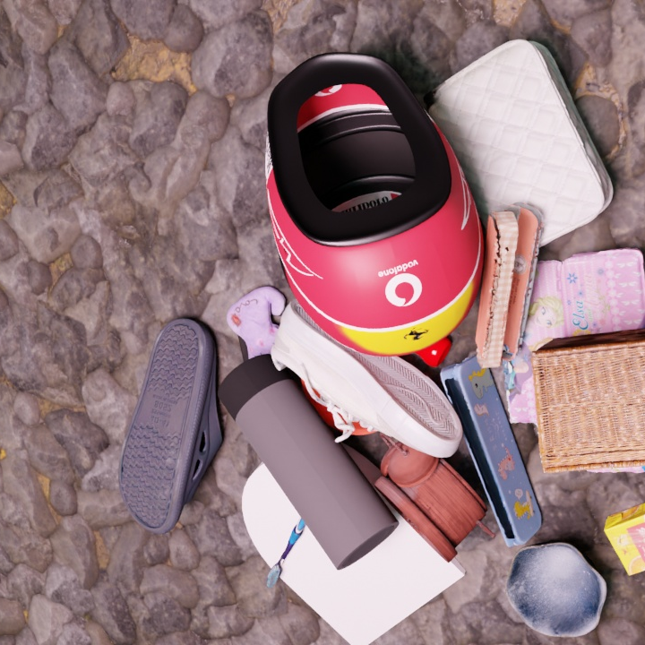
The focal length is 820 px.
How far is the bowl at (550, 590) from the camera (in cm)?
90.1
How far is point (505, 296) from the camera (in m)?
0.799
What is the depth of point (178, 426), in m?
1.004
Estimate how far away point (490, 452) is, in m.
0.866
